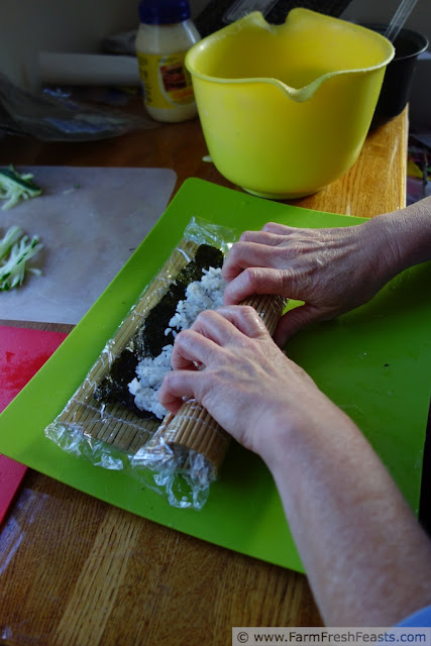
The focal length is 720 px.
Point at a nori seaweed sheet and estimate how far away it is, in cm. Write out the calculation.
Position in the image: (152, 333)
Edges: (108, 402), (209, 246)
Size in pixels = √((209 − 108)² + (402 − 246)²) = 186 px
Actual size ≈ 16.8 cm
Depth = focal length × actual size / size in pixels = 720 × 16.8 / 186 = 65.0 cm
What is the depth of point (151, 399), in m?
0.602
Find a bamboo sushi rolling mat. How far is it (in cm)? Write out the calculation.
Position in the image: (125, 419)
Edges: (113, 445), (196, 245)
Size in pixels = √((196 − 113)² + (445 − 245)²) = 217 px
Actual size ≈ 18.0 cm
Depth = focal length × actual size / size in pixels = 720 × 18.0 / 217 = 59.7 cm
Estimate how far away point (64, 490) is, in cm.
57.3
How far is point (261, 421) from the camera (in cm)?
51.4
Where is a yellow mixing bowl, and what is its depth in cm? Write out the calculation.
Position in the image: (287, 99)
Edges: (208, 147), (388, 40)
Size in pixels = √((388 − 208)² + (147 − 40)²) = 209 px
Actual size ≈ 22.4 cm
Depth = focal length × actual size / size in pixels = 720 × 22.4 / 209 = 77.2 cm
